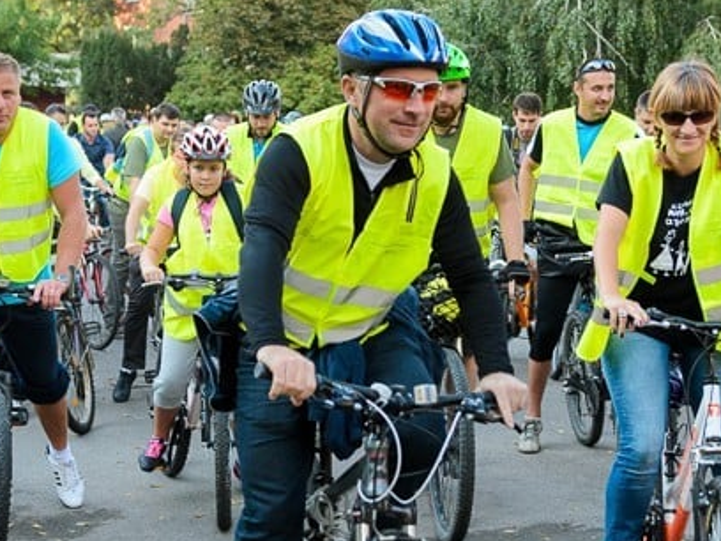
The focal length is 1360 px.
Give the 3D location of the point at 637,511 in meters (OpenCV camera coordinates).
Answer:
(0.97, 0.85, 4.73)

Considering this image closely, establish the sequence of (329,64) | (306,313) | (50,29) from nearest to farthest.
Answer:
(306,313)
(329,64)
(50,29)

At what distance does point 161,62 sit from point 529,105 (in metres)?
42.5

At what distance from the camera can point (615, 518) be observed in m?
4.79

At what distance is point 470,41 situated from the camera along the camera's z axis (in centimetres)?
2261

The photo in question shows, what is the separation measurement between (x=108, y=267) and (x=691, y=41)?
11.8 metres

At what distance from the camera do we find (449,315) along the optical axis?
7.23m

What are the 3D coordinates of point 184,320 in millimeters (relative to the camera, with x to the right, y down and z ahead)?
(-929, 264, 7363)

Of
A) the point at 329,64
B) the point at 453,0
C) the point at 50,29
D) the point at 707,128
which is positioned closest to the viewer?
the point at 707,128

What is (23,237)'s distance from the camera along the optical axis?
22.0ft

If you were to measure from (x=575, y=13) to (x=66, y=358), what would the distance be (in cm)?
1418

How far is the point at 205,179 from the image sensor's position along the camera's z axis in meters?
7.76

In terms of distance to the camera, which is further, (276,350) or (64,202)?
(64,202)

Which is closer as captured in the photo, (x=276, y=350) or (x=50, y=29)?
(x=276, y=350)

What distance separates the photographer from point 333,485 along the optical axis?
3.83 m

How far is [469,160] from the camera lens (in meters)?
7.67

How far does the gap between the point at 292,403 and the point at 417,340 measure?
74cm

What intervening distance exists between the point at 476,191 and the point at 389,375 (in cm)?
387

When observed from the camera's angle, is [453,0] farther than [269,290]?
Yes

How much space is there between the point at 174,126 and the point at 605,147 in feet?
19.3

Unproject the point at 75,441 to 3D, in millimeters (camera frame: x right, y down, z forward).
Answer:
(-1790, 1071, 8840)

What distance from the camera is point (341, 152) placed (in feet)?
12.3

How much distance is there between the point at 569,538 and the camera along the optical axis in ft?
20.9
